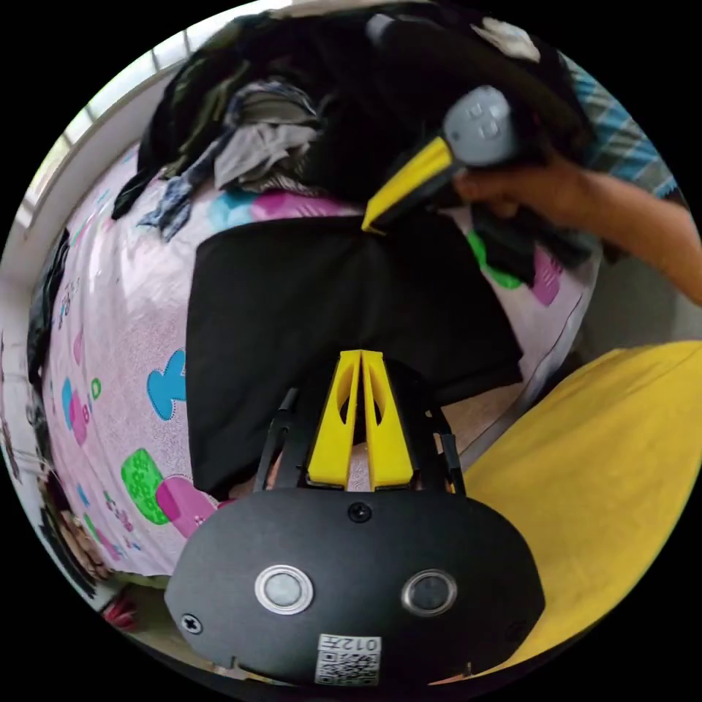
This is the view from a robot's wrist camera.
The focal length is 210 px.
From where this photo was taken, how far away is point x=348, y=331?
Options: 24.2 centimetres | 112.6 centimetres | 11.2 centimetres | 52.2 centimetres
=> 24.2 centimetres
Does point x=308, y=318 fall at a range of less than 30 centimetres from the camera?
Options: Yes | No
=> Yes
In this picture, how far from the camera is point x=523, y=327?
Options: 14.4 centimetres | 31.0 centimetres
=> 31.0 centimetres
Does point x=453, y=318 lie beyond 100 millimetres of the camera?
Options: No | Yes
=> Yes
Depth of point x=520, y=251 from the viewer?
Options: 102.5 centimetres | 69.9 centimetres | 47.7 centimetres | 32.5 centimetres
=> 32.5 centimetres
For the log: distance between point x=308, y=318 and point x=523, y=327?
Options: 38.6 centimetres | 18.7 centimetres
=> 38.6 centimetres
